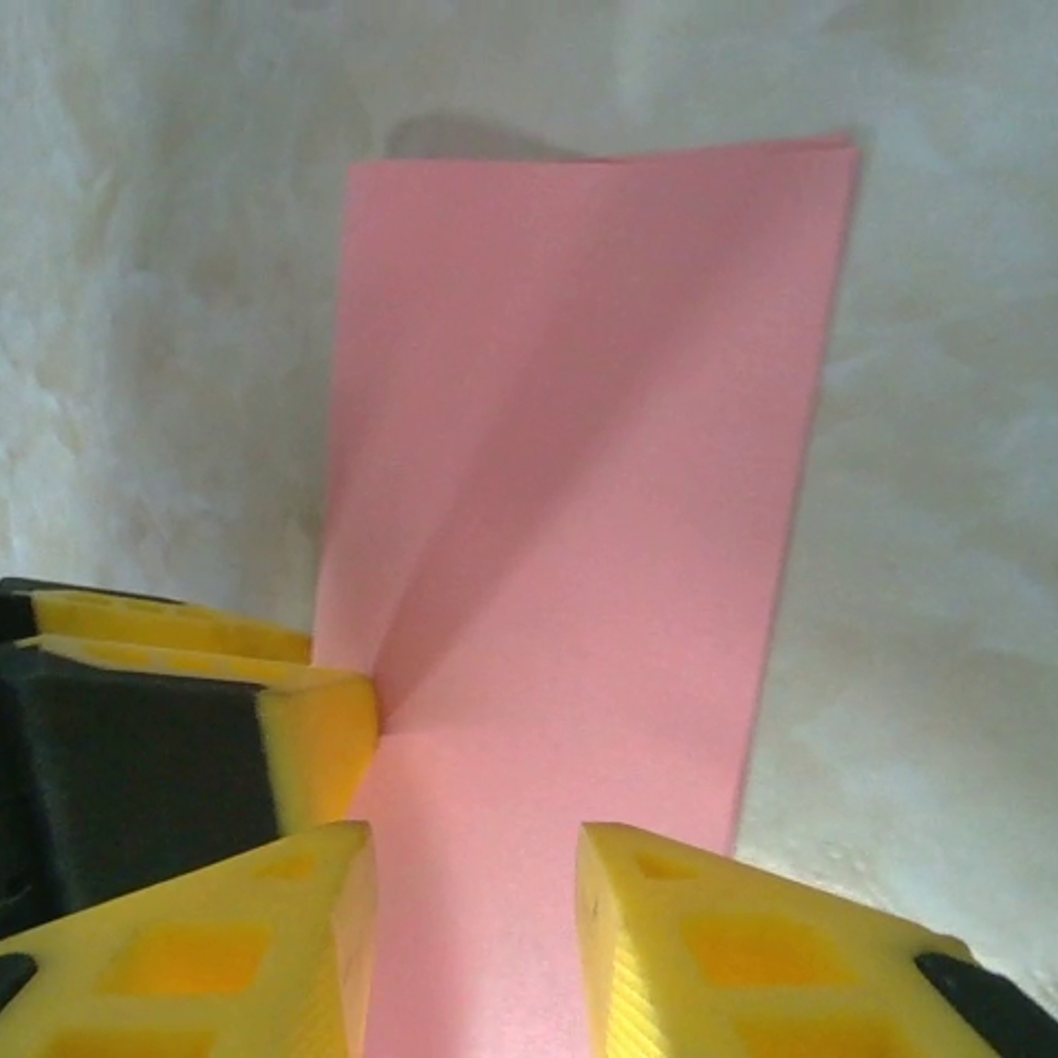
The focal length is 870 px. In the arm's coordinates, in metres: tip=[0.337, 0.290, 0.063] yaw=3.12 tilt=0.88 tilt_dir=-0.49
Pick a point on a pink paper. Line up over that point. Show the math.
Pink paper: pixel (583, 342)
Going straight down, the gripper lands at: (730, 754)
Error right in the picture ≈ -0.027 m
Error up in the picture ≈ 0.062 m
Picture right, in the arm's axes = (cos(yaw), sin(yaw)) = (cos(3.12), sin(3.12)) = (-1.000, 0.022)
Picture up, in the arm's axes = (-sin(yaw), cos(yaw)) = (-0.022, -1.000)
Move = error right × picture right + error up × picture up = -0.027 × (-1.000, 0.022) + 0.062 × (-0.022, -1.000) = (0.026, -0.063) m
Goal = tip + move = (0.337, 0.290) + (0.026, -0.063) = (0.363, 0.227) m
Distance to move = √(0.026² + (-0.063)²) = 0.068 m
Lined up to begin with (within 0.02 m)? 0.068 ≥ 0.02, so no
